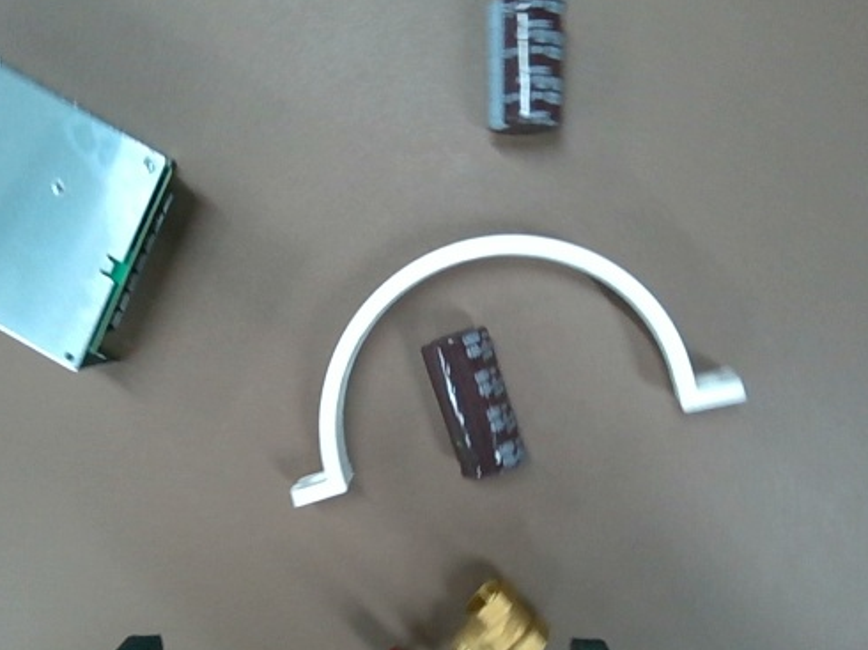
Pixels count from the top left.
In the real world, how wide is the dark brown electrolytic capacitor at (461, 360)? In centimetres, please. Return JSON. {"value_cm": 2.8}
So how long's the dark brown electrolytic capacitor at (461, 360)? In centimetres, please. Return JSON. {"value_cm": 6.0}
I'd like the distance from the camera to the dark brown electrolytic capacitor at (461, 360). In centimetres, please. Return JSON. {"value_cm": 28.4}
